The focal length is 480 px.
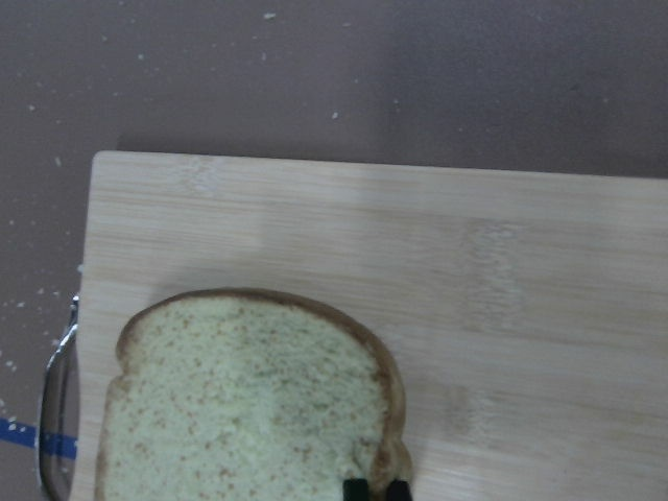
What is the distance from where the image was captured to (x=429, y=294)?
16.9 cm

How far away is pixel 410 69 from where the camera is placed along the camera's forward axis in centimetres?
18.7

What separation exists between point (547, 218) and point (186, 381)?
134mm

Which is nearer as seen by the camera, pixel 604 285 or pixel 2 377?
pixel 604 285

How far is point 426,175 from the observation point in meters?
0.170

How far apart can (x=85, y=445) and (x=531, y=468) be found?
174 millimetres

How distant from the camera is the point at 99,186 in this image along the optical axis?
0.200 m

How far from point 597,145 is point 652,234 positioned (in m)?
0.037

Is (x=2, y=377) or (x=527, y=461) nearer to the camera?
(x=527, y=461)

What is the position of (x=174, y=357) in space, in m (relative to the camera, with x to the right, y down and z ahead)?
(-0.056, 0.038, 0.168)

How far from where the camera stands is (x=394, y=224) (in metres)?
0.172

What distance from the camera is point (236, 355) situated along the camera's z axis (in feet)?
0.533

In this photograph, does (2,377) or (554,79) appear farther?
(2,377)

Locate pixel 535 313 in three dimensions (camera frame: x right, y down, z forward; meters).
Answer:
(0.067, 0.022, 0.161)

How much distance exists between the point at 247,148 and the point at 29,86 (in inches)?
4.66

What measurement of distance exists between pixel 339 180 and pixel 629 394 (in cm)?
11.9

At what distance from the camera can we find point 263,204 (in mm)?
183

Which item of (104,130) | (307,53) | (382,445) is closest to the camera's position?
(382,445)

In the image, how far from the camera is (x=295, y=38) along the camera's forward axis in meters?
0.198

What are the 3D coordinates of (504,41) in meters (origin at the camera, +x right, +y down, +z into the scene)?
(0.063, -0.077, 0.179)

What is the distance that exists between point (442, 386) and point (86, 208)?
0.173m

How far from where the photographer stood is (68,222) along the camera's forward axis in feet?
0.730

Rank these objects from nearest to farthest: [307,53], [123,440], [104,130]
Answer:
[123,440]
[307,53]
[104,130]
